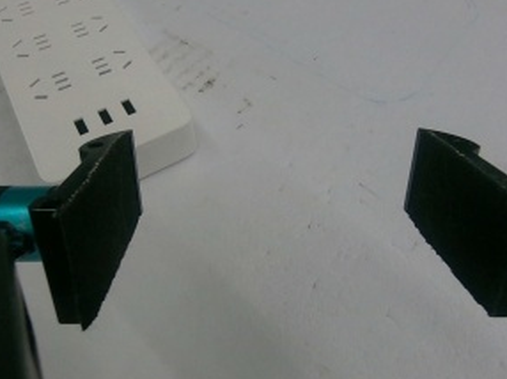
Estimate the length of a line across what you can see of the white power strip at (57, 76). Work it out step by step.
Real size ≈ 8.5 cm
Edges: (8, 96), (141, 45)
Size in the image = √((141 − 8)² + (96 − 45)²) = 142 px
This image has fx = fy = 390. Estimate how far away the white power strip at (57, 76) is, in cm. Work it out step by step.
Distance from the camera = focal length × real size ÷ size in the image = 390 × 8.5 ÷ 142 = 23.3 cm
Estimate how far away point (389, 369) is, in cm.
17.5
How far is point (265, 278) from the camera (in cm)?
19.7
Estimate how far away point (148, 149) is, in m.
0.211
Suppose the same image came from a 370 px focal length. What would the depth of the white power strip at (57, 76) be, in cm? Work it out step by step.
Distance from the camera = focal length × real size ÷ size in the image = 370 × 8.5 ÷ 142 = 22.1 cm
